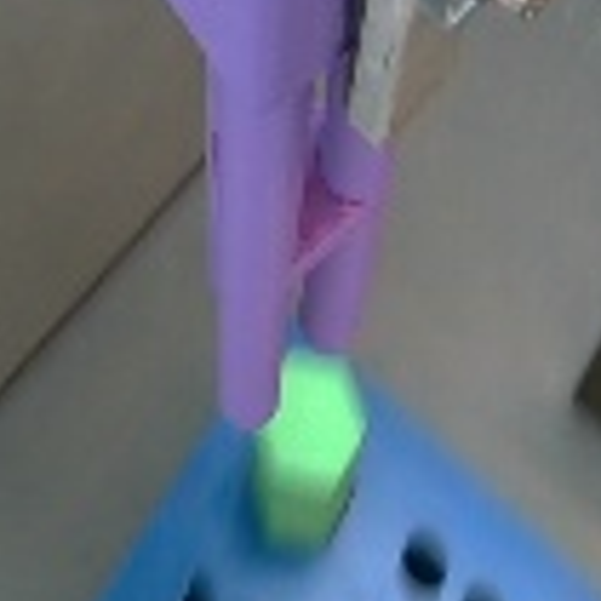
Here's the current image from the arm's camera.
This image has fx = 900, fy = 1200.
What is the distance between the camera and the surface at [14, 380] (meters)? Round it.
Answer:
From the viewpoint of this photo, the surface at [14, 380] is 0.45 m away.
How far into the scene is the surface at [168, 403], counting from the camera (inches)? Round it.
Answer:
The surface at [168, 403] appears at a camera distance of 18 in.
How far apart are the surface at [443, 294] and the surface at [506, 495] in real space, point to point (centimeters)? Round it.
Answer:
Between the surface at [443, 294] and the surface at [506, 495], the distance is 8 cm.
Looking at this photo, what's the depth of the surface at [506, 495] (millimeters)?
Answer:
In this image, the depth of the surface at [506, 495] is roughly 448 mm.
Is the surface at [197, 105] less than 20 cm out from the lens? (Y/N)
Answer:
N
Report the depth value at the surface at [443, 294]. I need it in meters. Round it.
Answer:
Looking through the camera, the surface at [443, 294] is about 0.49 m away.
